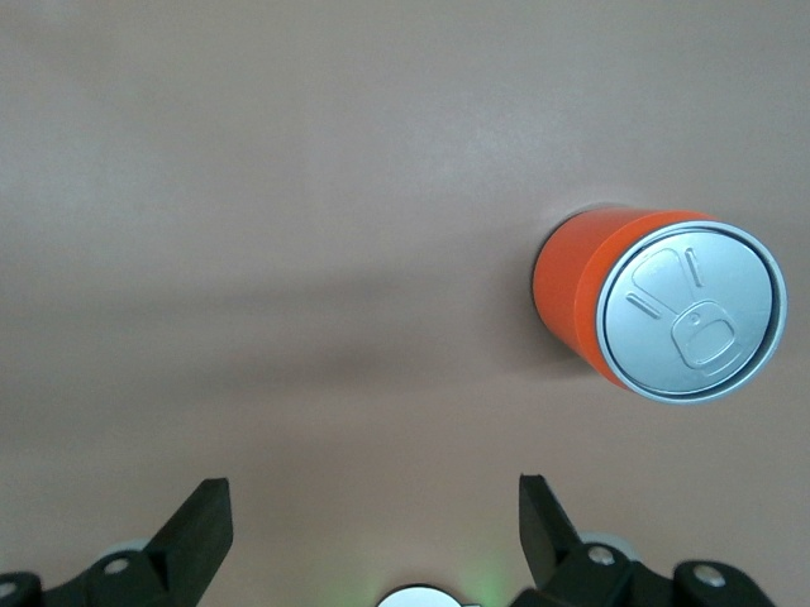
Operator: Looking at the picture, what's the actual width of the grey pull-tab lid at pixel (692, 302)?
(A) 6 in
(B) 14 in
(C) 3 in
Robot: A
